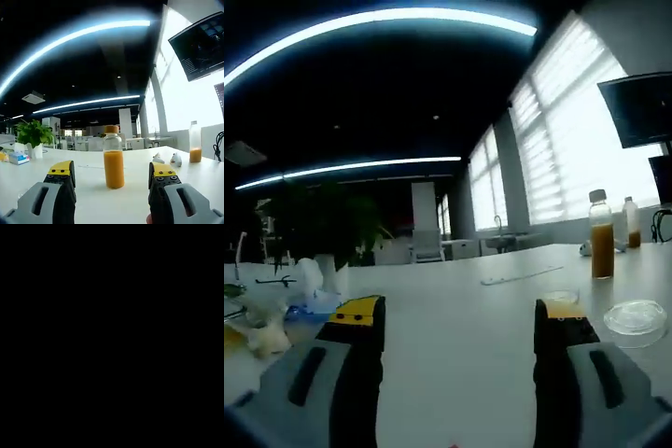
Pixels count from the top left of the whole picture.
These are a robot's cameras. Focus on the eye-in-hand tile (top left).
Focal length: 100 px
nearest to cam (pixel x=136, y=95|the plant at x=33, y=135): the plant at x=33, y=135
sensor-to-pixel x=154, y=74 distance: 8.0ft
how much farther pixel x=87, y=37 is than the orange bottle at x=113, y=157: 4.3ft
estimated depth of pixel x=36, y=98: 10.3ft
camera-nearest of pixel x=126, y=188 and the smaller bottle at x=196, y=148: pixel x=126, y=188
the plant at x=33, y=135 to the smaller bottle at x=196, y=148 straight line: 3.3ft
